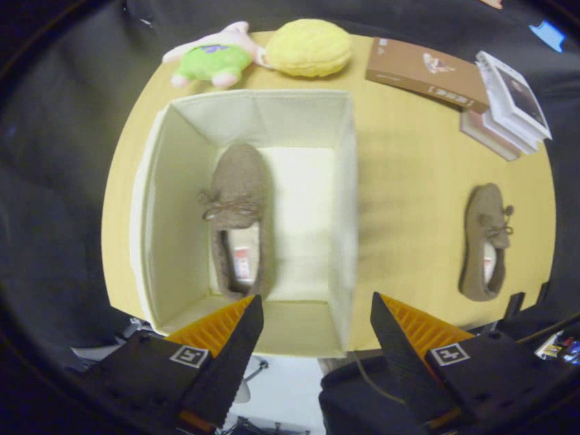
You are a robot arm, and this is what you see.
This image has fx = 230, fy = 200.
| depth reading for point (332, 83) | 36.2 centimetres |
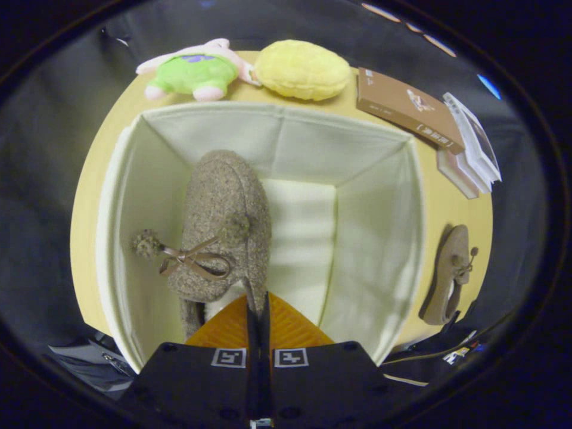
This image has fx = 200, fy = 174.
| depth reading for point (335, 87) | 24.3 centimetres |
